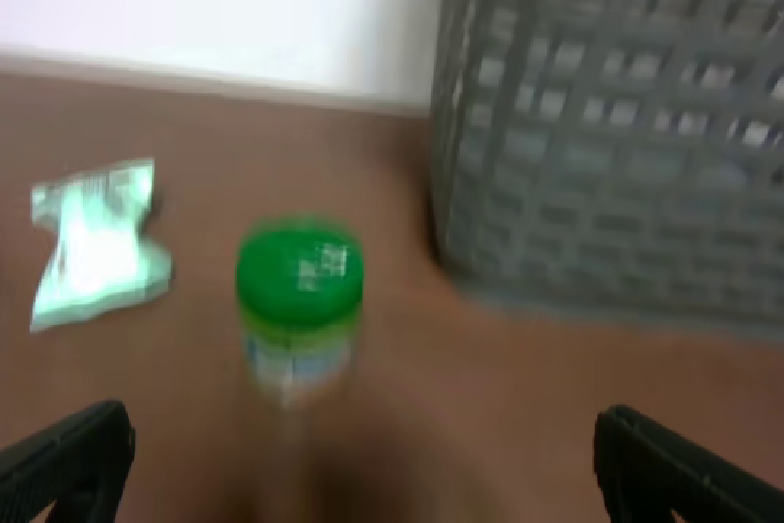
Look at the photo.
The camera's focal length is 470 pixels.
If the robot picked up the green packet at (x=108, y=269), would it need to carry it left or right to reach the green-lidded jar?
right
Is 0.3 m of forward travel enough to carry the fingertips beyond the point where they line up with the green packet?
yep
